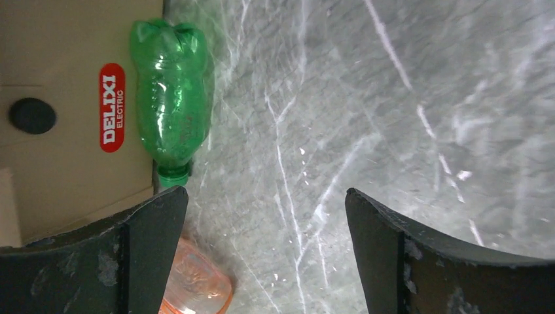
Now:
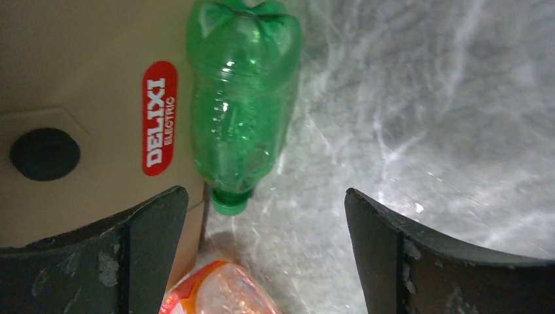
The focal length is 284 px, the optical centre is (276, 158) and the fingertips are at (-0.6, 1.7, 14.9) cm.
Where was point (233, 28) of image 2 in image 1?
[160, 36]
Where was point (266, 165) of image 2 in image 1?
[198, 142]
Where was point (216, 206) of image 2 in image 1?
[162, 179]
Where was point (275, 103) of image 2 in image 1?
[197, 89]
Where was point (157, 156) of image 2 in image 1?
[111, 136]
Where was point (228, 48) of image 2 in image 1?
[158, 47]
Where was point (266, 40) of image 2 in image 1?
[182, 44]
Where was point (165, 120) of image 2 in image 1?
[117, 107]
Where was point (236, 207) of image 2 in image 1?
[178, 179]
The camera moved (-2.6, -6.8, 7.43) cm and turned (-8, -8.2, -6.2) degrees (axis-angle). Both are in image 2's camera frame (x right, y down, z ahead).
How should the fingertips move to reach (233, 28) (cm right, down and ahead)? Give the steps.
Match in image 1: (160, 36)
Lens distortion: small
With the camera's turn undone = (160, 36) rotated by (8, 8.2, 6.2) degrees = (214, -18)
Parallax in y = -18 − 28 = -46 px
Pixels from centre = -18 − 158 = -176 px
Depth = (focal length × move down − pixels from centre × move ahead) ÷ parallax = (284 × (-6.8) − (-176) × 7.43) ÷ (-46) = (-1931.2 − (-1307.68)) ÷ (-46) = -623.52 ÷ (-46) = 13.6 cm
Right of the camera = (x − centre x) × depth ÷ focal length = (233 − 276) × 13.6 ÷ 284 = -2.1 cm
Down from the camera = (y − centre y) × depth ÷ focal length = (28 − 158) × 13.6 ÷ 284 = -6.2 cm
Offset = (right, down, depth) − fingertips = (-2.1, -6.2, 13.6) − (-0.6, 1.7, 14.9) = (-1.5, -7.9, -1.3) cm
Between the fingers? no
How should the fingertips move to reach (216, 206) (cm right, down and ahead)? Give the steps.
Match in image 1: (162, 179)
Lens distortion: small
With the camera's turn undone = (162, 179) rotated by (8, 8.2, 6.2) degrees = (207, 129)
Parallax in y = 129 − 206 = -77 px
Pixels from centre = 129 − 158 = -29 px
Depth = (focal length × move down − pixels from centre × move ahead) ÷ parallax = (284 × (-6.8) − (-29) × 7.43) ÷ (-77) = (-1931.2 − (-215.47)) ÷ (-77) = -1715.73 ÷ (-77) = 22.3 cm
Right of the camera = (x − centre x) × depth ÷ focal length = (216 − 276) × 22.3 ÷ 284 = -4.7 cm
Down from the camera = (y − centre y) × depth ÷ focal length = (206 − 158) × 22.3 ÷ 284 = 3.8 cm
Offset = (right, down, depth) − fingertips = (-4.7, 3.8, 22.3) − (-0.6, 1.7, 14.9) = (-4.1, 2.1, 7.4) cm
Between the fingers? no
